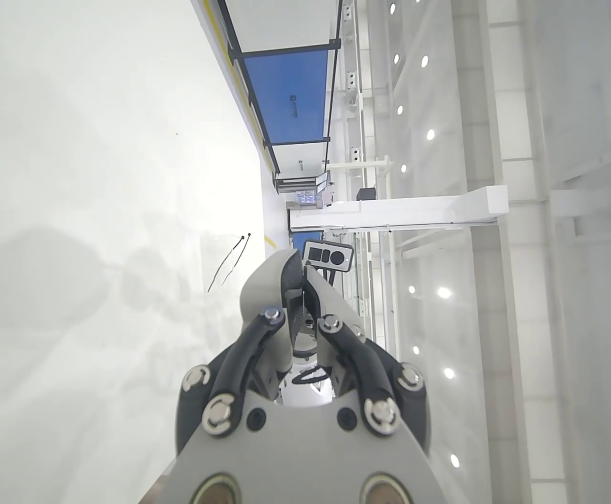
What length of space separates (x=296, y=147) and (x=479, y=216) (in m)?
2.582

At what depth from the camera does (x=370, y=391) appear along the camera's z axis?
0.064 meters

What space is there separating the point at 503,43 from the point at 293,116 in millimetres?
3020

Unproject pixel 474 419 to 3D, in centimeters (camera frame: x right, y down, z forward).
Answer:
(258.1, 226.2, 311.5)

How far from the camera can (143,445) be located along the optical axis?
0.189 m

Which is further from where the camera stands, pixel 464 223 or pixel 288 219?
pixel 288 219

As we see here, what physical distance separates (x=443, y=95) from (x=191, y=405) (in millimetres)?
5166

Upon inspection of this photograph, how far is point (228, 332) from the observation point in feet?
1.304

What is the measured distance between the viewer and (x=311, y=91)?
7.182ft

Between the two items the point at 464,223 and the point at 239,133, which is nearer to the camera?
the point at 239,133

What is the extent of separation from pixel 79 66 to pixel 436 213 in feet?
12.485

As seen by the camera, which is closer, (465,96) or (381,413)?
(381,413)

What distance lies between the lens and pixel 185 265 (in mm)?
273

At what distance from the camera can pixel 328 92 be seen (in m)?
2.284

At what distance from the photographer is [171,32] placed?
241mm

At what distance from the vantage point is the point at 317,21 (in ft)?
5.259

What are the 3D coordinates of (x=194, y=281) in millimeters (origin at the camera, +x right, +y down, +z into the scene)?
(-144, 20, 291)
